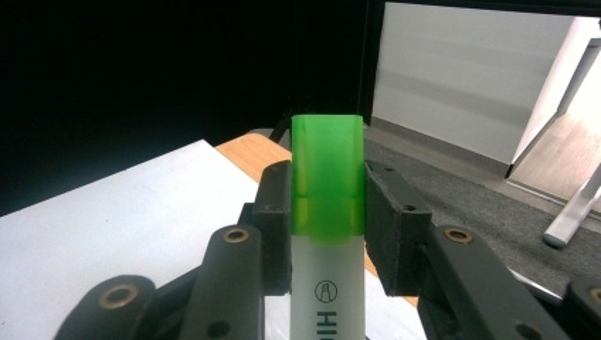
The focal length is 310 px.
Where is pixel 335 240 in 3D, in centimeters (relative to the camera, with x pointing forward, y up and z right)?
(9.2, -2.1, 1.1)

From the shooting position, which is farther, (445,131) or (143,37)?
(445,131)

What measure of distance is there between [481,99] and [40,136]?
159.3cm

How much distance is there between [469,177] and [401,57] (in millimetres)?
697

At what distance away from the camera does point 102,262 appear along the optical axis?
307 millimetres

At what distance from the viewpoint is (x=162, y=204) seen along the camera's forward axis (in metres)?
0.38

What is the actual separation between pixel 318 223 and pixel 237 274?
0.04m

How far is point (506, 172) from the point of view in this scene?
4.683ft

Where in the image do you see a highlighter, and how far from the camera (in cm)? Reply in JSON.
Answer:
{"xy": [328, 234], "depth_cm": 9.2}

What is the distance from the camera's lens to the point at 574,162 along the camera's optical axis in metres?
1.53

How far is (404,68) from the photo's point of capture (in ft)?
5.29

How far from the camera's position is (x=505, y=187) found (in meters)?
1.39

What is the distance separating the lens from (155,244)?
325mm

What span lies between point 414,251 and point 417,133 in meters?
1.76

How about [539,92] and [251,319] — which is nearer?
[251,319]

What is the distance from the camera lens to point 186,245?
323mm

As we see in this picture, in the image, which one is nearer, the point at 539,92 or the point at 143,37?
the point at 143,37

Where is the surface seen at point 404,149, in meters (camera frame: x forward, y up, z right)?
(1.676, 0.117, 0.575)
